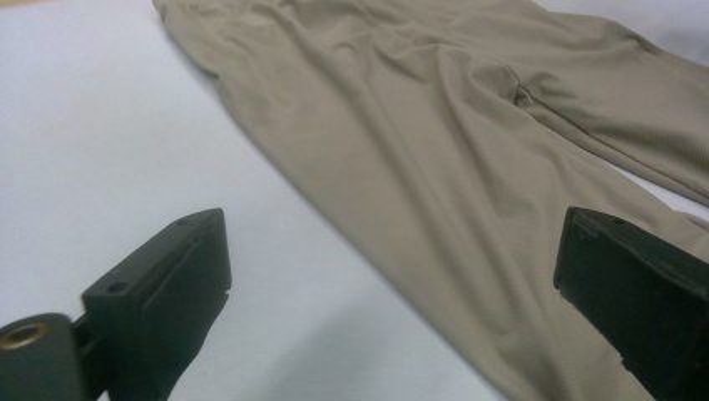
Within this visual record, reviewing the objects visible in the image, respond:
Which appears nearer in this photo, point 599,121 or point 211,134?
point 211,134

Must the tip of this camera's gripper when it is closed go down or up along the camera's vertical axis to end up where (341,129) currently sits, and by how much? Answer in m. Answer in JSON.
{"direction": "up", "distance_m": 0.052}

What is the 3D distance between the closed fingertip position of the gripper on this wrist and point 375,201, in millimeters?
81

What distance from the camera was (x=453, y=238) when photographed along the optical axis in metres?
0.182

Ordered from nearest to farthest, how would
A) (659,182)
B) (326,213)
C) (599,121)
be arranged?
(326,213)
(659,182)
(599,121)

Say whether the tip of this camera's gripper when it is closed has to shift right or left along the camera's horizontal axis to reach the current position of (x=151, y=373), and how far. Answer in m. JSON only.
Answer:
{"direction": "left", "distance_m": 0.044}

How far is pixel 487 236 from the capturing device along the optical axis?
7.18 inches

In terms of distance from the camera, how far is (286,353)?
145 mm

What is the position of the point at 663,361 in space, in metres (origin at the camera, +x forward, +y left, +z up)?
(0.066, -0.056, -0.029)

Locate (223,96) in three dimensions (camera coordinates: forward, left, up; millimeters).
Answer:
(243, 88, 70)

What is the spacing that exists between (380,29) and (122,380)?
302mm

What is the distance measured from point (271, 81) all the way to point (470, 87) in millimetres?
141

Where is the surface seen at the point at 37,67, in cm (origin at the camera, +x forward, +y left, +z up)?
(25.3, 22.3, 9.4)

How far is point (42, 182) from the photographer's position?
0.625 ft

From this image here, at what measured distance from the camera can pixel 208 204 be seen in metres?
0.188

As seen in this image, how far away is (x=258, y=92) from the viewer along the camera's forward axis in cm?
24.6

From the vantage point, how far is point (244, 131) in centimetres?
22.4

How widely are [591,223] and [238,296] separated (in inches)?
5.30

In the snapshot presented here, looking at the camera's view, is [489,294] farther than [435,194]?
No

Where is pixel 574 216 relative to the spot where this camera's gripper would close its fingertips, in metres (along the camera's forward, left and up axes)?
(-0.028, -0.043, 0.004)

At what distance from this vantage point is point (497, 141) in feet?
0.750

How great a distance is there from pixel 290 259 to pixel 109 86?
18.8cm

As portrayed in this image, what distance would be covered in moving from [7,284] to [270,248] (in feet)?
0.366

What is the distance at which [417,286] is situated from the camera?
0.166 metres

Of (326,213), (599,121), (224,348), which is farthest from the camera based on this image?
(599,121)

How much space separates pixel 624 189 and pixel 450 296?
0.129 meters
